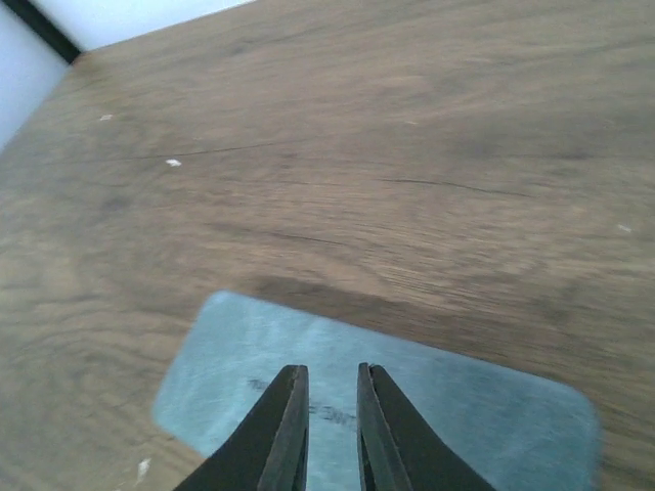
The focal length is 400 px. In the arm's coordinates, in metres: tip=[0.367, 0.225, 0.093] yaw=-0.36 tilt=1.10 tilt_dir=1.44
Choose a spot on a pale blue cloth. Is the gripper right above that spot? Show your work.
Pale blue cloth: at (526, 430)
Going straight down, the gripper lands at: (414, 442)
Gap right in the picture ≈ 0.040 m
Gap up in the picture ≈ -0.005 m (measured in the arm's xy plane; from this camera angle, the point appears above the landing spot)
Picture right, in the arm's axes = (cos(yaw), sin(yaw)) = (cos(-0.36), sin(-0.36)) = (0.936, -0.352)
Picture up, in the arm's axes = (-sin(yaw), cos(yaw)) = (0.352, 0.936)
Move = gap right × picture right + gap up × picture up = 0.040 × (0.936, -0.352) + (-0.005) × (0.352, 0.936) = (0.036, -0.019) m
Target = tip + move = (0.367, 0.225) + (0.036, -0.019) = (0.403, 0.206) m
Length of the move = √(0.036² + (-0.019)²) = 0.041 m
Lined up (within 0.02 m)? 0.041 ≥ 0.02, so no
